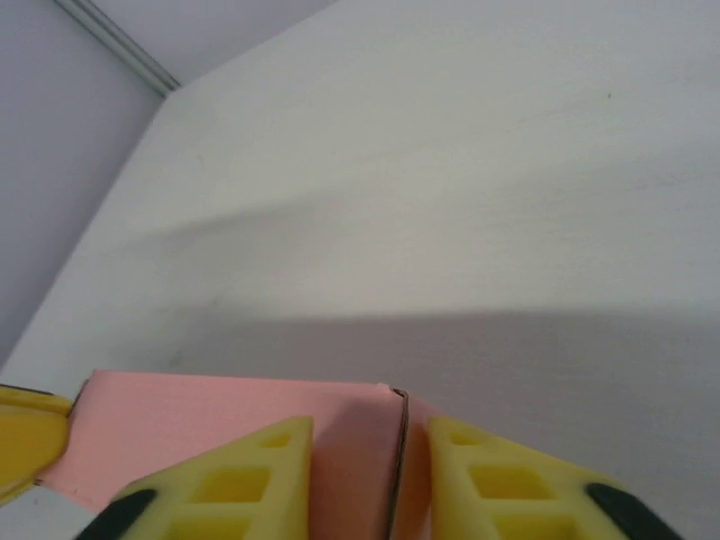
[request] How far is the spot at pixel (673, 353) from where the picture was taken? Answer in m. A rough figure will do. Digits only.
[reply] 0.15
[request] What's the distance from my viewpoint to the spot at pixel (293, 88)? Answer in m. A rough figure will do. Digits only.
[reply] 0.44
[request] How far is the spot at pixel (314, 523) from me, looking through this camera? Answer in m. A rough figure will do. Digits only.
[reply] 0.08
[request] I need to know which is nearer the camera, the spot at pixel (623, 321) or the spot at pixel (438, 461).
[reply] spot at pixel (438, 461)
[request] How far does the camera sit from the spot at pixel (115, 425)? Answer in m. A rough figure will do. Digits only.
[reply] 0.15
[request] The spot at pixel (439, 164) — depth? Answer in m. A rough figure will do. Digits only.
[reply] 0.26
